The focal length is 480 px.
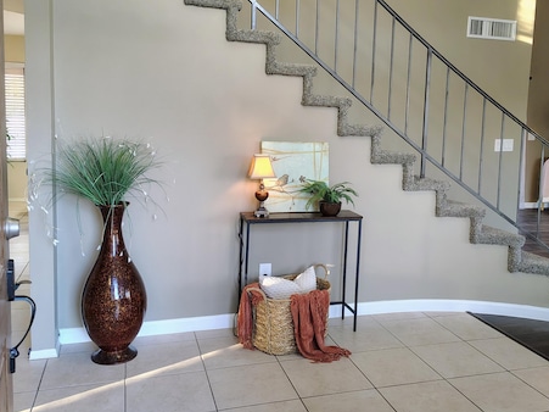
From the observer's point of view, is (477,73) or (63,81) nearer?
(63,81)

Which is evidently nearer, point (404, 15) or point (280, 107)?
point (280, 107)

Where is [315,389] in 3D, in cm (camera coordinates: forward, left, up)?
(264, -22, -97)

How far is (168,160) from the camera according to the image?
3.11 meters

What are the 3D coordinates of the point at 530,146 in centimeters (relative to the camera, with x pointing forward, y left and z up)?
(672, -365, 84)

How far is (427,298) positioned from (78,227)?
257cm

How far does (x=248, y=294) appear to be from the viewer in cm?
310

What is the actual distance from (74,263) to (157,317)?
0.63 metres

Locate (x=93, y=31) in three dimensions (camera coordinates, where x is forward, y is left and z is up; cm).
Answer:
(287, 108, 104)

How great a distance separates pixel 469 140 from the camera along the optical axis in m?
4.87

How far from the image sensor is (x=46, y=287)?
293 centimetres

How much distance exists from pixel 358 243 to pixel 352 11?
2.31 metres

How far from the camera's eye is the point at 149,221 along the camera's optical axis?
315cm

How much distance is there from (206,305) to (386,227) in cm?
141

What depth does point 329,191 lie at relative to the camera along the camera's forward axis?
3258 mm

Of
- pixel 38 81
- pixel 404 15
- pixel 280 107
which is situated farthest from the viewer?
pixel 404 15

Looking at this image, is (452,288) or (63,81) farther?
(452,288)

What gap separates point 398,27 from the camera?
14.8ft

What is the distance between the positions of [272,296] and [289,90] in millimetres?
1361

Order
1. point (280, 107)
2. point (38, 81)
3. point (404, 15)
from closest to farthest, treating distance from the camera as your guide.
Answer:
point (38, 81) < point (280, 107) < point (404, 15)

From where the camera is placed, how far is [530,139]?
652cm

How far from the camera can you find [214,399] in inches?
100

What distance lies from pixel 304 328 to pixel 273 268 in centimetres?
57
